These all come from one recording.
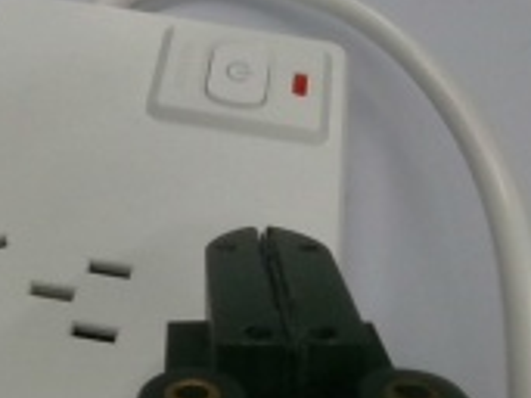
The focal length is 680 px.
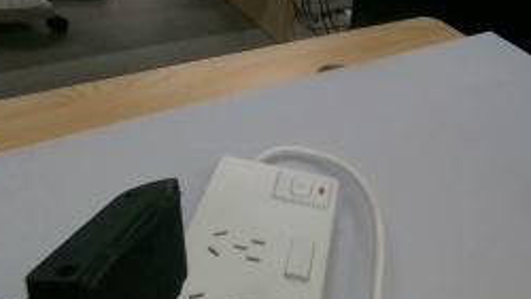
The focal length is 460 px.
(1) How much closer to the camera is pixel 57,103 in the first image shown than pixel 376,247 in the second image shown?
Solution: 12.4cm
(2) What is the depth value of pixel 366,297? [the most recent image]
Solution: 27.8cm
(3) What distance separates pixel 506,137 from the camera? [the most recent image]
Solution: 42.2cm
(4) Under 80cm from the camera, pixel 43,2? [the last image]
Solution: no
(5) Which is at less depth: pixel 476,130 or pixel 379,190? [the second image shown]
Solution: pixel 379,190
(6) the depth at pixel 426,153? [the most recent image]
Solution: 39.1cm
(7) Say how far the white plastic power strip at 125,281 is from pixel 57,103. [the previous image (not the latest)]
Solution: 4.5cm
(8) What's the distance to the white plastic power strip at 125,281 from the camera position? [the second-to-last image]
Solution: 11.9cm
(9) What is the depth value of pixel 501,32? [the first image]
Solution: 21.6cm
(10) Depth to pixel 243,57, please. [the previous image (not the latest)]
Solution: 15.3cm
